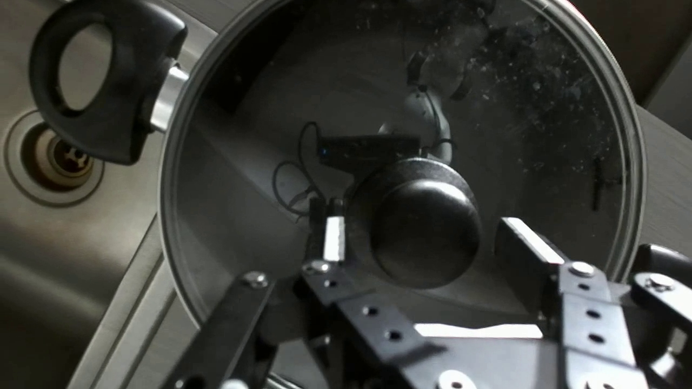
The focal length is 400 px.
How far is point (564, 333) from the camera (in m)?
0.090
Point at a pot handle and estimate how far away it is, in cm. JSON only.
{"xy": [104, 128], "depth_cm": 19.6}
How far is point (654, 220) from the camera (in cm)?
32.5
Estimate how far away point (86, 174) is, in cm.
49.0
